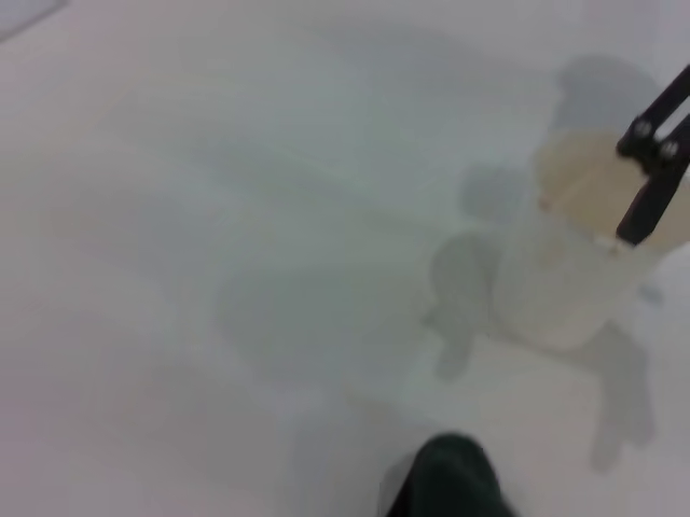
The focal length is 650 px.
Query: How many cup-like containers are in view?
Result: There is one cup-like container.
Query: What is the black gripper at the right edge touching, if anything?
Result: A pale, whitish cup-like container
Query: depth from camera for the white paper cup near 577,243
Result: About 247 mm.
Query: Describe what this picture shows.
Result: A blurry view of a pale surface with a whitish cup-like container on the right, a black gripper part reaching over it, a dark rounded object at the bottom edge, and several soft shadows.
